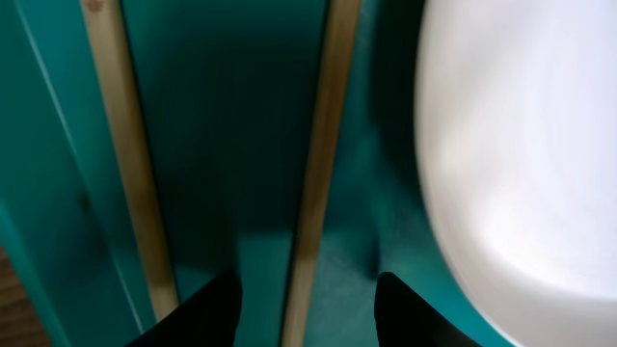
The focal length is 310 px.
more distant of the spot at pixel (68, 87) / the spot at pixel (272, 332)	the spot at pixel (272, 332)
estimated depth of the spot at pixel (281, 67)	81 millimeters
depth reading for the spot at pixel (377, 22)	77 millimeters
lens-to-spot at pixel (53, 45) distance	78 millimeters
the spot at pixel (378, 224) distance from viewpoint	97 millimeters
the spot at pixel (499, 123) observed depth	82 millimeters
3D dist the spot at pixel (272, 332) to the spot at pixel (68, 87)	98 millimeters
